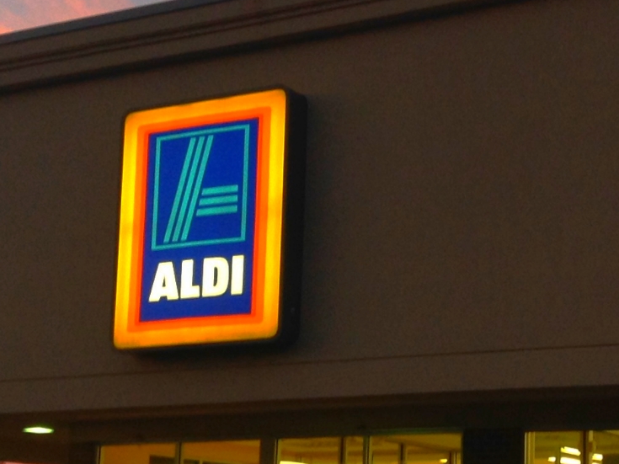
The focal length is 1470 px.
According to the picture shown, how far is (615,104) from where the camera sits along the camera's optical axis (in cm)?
1363

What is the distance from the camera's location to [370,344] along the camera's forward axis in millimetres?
14659

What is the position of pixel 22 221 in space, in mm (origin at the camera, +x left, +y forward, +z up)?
(3297, 17427, 118)

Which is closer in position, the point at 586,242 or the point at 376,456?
the point at 586,242

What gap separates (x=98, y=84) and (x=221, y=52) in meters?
1.70

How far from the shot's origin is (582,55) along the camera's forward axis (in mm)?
13964

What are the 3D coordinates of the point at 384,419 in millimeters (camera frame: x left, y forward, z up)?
(-877, 17160, -2200)

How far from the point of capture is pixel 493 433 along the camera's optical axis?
1661 cm

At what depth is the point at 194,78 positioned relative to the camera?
1666cm

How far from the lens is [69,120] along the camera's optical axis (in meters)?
17.4

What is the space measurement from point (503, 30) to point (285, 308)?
3536mm

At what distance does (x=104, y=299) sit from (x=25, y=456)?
30.7 feet

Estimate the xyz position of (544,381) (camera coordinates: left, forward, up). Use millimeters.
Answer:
(-2179, 13495, -1384)

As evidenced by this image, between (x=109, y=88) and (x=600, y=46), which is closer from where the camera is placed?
(x=600, y=46)

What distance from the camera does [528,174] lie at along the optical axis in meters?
14.0

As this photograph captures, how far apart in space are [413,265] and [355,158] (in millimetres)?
1392

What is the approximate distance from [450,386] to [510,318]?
900mm

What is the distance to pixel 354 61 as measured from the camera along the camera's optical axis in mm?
15514

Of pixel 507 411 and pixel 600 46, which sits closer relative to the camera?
pixel 600 46

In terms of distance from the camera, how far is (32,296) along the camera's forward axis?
1708 cm

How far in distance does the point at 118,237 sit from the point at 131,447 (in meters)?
4.83
